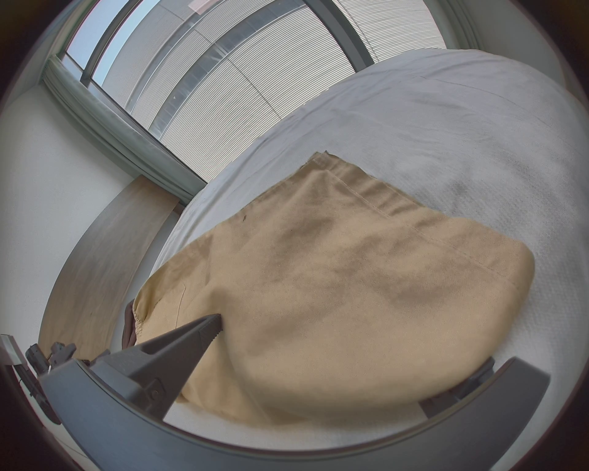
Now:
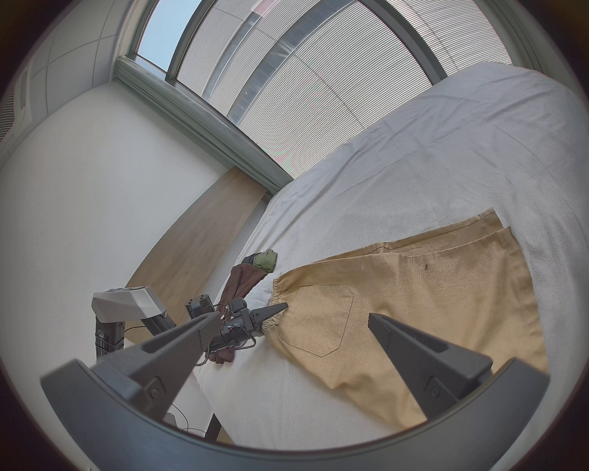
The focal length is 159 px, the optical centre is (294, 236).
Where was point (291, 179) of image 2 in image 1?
[205, 185]
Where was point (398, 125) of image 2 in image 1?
[315, 106]
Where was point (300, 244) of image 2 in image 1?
hidden
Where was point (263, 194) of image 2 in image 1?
[174, 205]
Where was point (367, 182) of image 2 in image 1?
[266, 167]
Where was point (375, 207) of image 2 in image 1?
hidden
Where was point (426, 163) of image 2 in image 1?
[345, 125]
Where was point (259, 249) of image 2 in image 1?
hidden
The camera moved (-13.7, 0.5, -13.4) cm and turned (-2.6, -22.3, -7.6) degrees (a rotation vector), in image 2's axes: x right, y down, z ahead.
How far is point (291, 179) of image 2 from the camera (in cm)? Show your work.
Match in image 1: (205, 185)
Lens distortion: too large to triangulate
Estimated depth ≈ 135.4 cm
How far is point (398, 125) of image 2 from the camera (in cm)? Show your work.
Match in image 1: (315, 106)
Lens distortion: too large to triangulate
Estimated depth ≈ 51.0 cm
